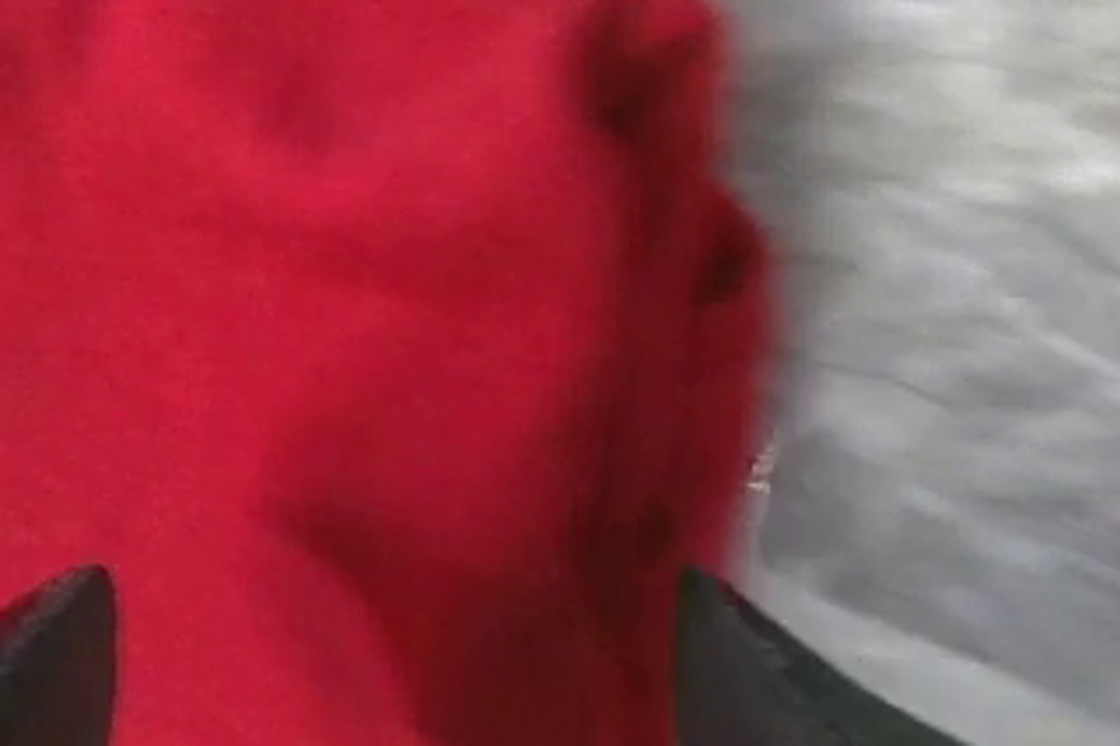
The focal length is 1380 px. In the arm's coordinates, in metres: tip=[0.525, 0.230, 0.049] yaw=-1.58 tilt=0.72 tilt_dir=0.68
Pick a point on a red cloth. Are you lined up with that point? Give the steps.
Red cloth: at (257, 253)
Spot straight below the gripper: (445, 559)
Error right in the picture ~ -0.025 m
Error up in the picture ~ 0.033 m
Picture right, in the arm's axes = (cos(yaw), sin(yaw)) = (cos(-1.58), sin(-1.58)) = (-0.009, -1.000)
Picture up, in the arm's axes = (-sin(yaw), cos(yaw)) = (1.000, -0.009)
Move = error right * picture right + error up * picture up = -0.025 * (-0.009, -1.000) + 0.033 * (1.000, -0.009) = (0.033, 0.025) m
Goal = tip + move = (0.525, 0.230) + (0.033, 0.025) = (0.558, 0.255) m
Distance to move = sqrt(0.033**2 + 0.025**2) = 0.041 m
Lined up (within 0.02 m)? 0.041 >= 0.02, so no
